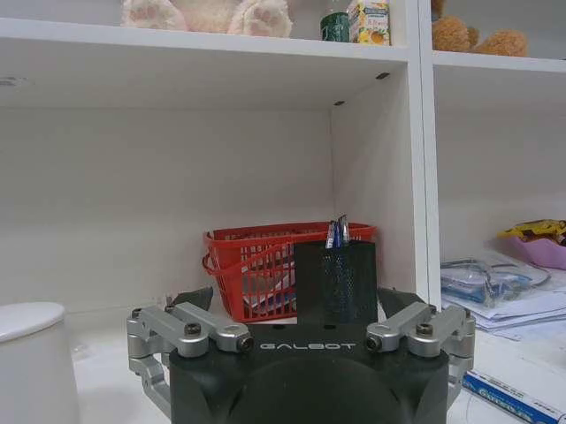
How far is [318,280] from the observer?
14.96 inches

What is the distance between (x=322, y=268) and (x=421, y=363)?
25.7 centimetres

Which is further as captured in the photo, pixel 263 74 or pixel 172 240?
pixel 172 240

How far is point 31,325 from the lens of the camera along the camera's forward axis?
8.61 inches

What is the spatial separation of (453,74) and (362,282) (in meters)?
0.327

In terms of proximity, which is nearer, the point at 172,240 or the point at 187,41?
the point at 187,41

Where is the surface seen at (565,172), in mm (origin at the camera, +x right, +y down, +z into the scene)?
(688, -102, 823)

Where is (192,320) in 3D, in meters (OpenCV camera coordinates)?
(-0.035, 0.042, 0.139)

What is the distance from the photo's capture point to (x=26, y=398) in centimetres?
21.2

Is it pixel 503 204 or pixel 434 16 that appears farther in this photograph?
pixel 503 204

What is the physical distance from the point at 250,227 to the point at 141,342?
463 millimetres

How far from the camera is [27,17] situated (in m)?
0.521

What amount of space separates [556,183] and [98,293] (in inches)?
39.76

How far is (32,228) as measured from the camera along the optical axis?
53.6 centimetres

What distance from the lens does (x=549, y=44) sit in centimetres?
79.6

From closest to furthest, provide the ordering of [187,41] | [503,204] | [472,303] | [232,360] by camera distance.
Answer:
[232,360] < [187,41] < [472,303] < [503,204]

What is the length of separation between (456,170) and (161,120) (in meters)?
0.604

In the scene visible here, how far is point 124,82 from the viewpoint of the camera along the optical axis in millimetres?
444

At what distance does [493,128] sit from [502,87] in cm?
24.0

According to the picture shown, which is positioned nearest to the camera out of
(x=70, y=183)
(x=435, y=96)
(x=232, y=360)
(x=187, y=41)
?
(x=232, y=360)

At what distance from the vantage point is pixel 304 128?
0.647m

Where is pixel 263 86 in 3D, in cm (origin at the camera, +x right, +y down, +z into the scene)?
(-2.2, -18.3, 49.1)

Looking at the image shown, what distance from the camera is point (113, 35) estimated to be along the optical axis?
1.106 feet
